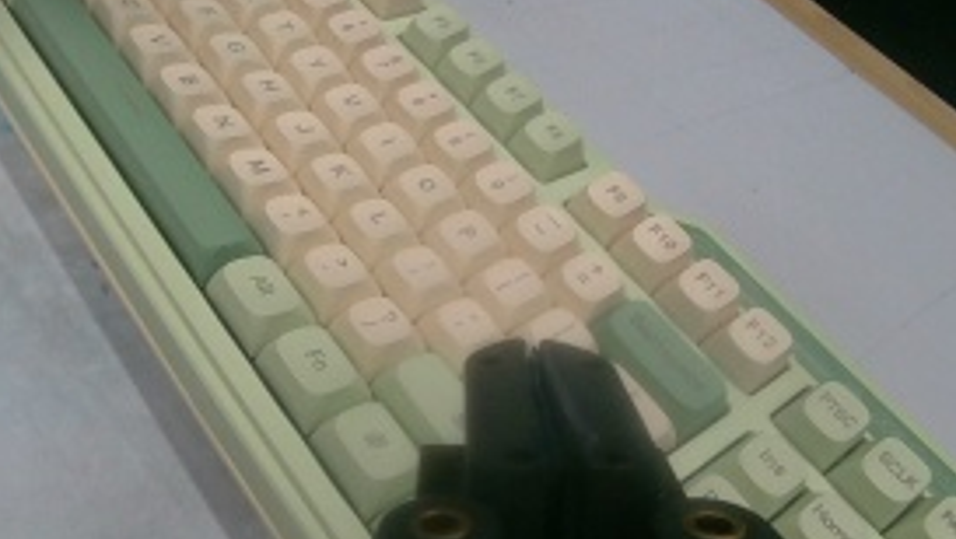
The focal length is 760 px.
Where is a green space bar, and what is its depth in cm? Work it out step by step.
Position in the image: (190, 211)
Edges: (103, 146), (157, 108)
Apparent span = √((157 - 103)² + (146 - 108)²) = 66 px
Real span ≈ 1.7 cm
Depth = focal length · real span / apparent span = 760 · 1.7 / 66 = 19.6 cm
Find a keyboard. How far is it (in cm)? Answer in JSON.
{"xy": [355, 215], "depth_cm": 19.5}
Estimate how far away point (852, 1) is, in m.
1.65
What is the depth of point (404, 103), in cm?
22.1
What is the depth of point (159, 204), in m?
0.19
